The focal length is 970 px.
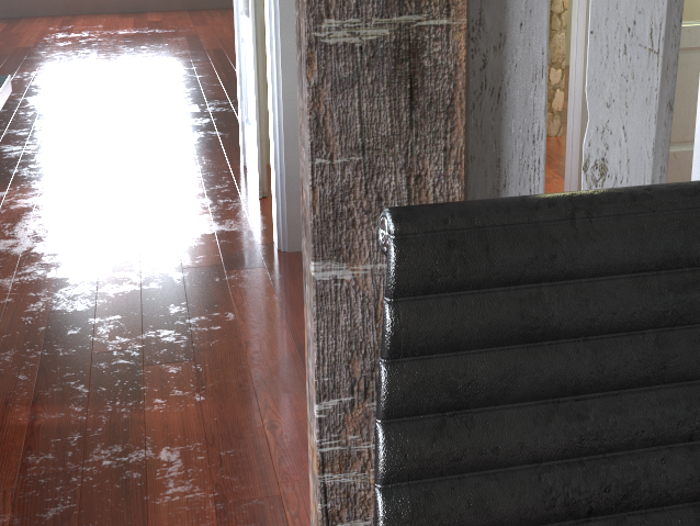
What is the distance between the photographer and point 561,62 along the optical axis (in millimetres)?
4871

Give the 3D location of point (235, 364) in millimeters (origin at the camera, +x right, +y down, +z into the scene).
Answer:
(-320, 278, 2752)

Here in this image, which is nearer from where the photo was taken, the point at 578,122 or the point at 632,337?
the point at 632,337

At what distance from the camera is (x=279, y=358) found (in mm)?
2779

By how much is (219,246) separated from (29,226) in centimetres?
83

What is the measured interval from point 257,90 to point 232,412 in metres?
1.80

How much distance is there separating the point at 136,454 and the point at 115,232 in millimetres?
1585

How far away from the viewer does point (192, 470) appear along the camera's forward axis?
2.28 meters

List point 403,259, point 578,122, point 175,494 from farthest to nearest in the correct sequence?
point 578,122, point 175,494, point 403,259

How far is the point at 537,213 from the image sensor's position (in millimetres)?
809

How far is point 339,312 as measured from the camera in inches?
44.2

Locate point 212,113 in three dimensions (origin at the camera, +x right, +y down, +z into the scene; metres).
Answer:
(-0.81, -0.87, 5.64)

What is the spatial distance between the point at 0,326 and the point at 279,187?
105 cm

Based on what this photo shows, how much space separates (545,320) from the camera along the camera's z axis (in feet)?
2.72

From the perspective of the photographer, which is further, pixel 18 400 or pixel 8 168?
pixel 8 168

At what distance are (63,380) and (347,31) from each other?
75.9 inches

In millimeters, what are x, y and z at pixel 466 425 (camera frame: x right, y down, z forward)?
(97, 134, 836)

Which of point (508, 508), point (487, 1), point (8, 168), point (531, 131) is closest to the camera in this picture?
point (508, 508)

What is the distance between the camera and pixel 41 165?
15.3ft

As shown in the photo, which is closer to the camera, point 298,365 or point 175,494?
point 175,494

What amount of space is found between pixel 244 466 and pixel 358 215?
4.39 feet

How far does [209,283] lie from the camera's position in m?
3.28

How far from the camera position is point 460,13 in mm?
1025
